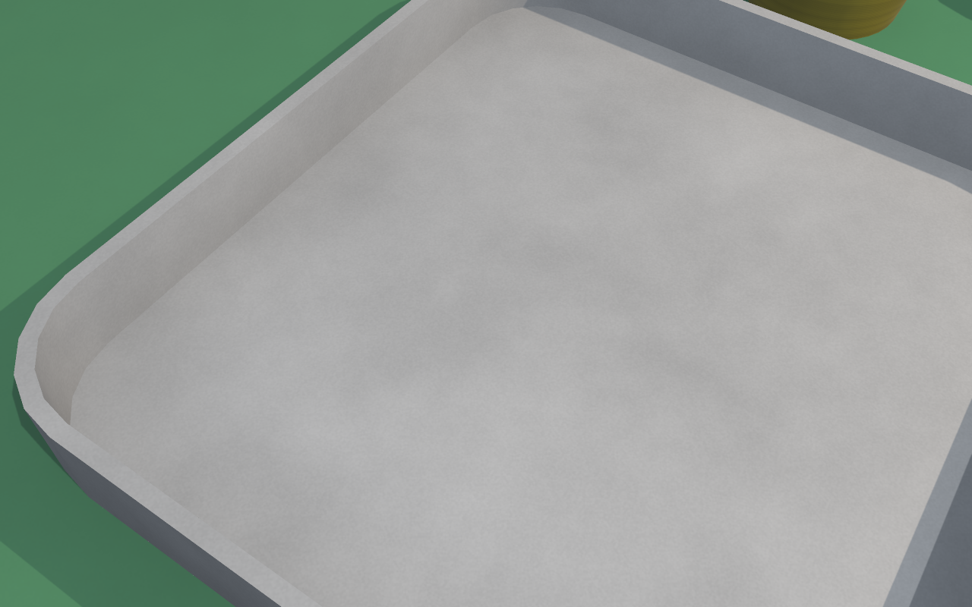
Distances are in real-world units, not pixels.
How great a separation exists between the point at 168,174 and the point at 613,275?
14.9cm

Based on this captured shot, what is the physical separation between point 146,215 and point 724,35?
0.676ft

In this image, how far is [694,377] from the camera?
267mm

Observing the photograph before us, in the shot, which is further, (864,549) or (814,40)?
(814,40)

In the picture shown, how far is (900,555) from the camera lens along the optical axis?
23.5 centimetres

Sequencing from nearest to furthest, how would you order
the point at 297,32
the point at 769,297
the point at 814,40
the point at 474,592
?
1. the point at 474,592
2. the point at 769,297
3. the point at 814,40
4. the point at 297,32

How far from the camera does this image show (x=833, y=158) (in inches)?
12.73

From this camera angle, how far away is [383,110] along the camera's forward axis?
334 mm

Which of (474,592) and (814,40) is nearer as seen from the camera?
(474,592)

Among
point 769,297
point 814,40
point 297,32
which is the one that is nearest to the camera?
point 769,297

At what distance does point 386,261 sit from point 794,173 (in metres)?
0.14

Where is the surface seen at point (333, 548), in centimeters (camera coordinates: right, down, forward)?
(-3.7, 5.9, 23.4)

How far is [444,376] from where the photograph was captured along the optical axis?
26.5 centimetres

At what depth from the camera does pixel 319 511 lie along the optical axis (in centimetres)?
24.0

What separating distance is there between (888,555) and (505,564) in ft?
0.31

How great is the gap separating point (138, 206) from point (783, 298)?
20.2 centimetres

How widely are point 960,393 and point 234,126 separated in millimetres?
243

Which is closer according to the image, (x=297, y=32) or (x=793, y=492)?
(x=793, y=492)

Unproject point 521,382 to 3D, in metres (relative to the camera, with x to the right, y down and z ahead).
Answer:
(0.010, 0.022, 0.265)

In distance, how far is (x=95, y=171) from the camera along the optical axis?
12.49 inches

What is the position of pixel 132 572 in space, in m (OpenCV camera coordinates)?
(-0.085, 0.065, 0.232)

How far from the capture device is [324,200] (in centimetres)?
30.7

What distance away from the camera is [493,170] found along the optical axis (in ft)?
1.04
